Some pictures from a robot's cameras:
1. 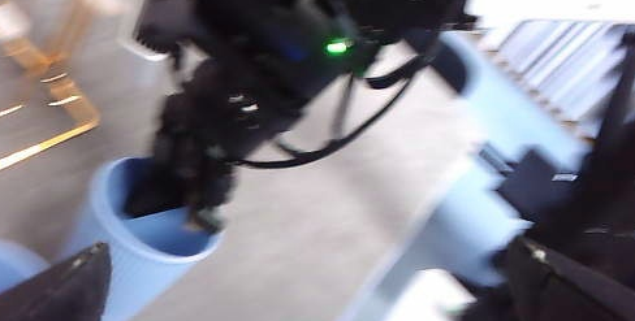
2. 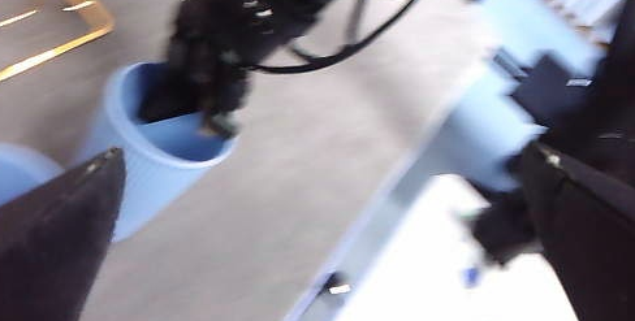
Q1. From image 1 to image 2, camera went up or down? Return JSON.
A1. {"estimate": "down"}

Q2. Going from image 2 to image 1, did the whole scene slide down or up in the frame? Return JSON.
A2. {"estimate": "down"}

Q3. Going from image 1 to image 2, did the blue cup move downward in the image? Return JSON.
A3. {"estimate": "no"}

